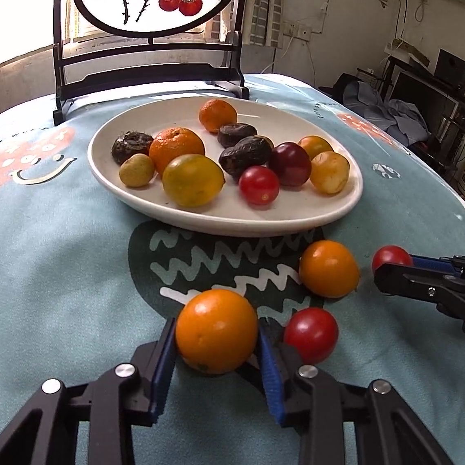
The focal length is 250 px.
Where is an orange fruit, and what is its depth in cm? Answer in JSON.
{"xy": [216, 324], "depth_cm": 9.8}
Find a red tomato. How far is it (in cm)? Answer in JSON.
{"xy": [312, 329], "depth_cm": 11.1}
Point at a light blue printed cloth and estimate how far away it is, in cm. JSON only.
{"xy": [16, 285], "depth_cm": 12.5}
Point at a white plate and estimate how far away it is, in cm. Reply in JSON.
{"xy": [296, 211], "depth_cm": 19.0}
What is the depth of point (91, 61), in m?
0.677
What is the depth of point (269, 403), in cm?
7.9
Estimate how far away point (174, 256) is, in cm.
15.3
